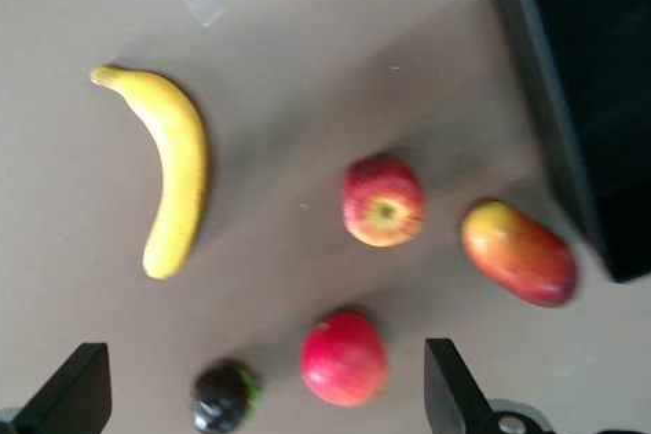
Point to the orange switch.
I don't see any orange switch in this image.
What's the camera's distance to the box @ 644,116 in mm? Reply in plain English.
Its depth is about 446 millimetres.
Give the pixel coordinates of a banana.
172,170
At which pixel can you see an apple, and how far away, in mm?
383,203, 409 millimetres
